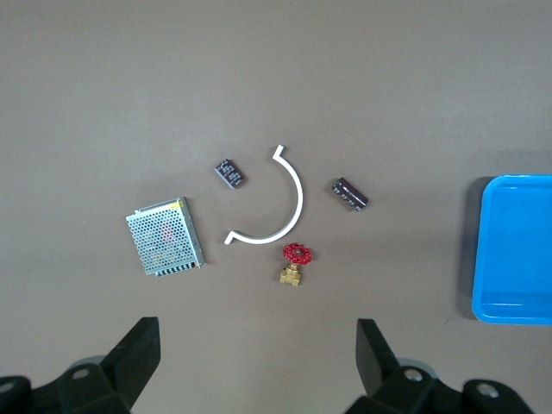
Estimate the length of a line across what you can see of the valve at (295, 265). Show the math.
Real span ≈ 7.6 cm
Endpoints: (294, 285), (298, 244)
Apparent span = √((298 − 294)² + (285 − 244)²) = 41 px
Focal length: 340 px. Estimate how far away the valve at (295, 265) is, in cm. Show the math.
Distance from the camera = focal length × real span / apparent span = 340 × 7.6 / 41 = 63.0 cm
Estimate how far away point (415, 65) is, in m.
0.561
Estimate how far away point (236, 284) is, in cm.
63.3
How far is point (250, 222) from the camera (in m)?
0.614
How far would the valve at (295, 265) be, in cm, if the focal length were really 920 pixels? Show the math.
Distance from the camera = focal length × real span / apparent span = 920 × 7.6 / 41 = 170.5 cm
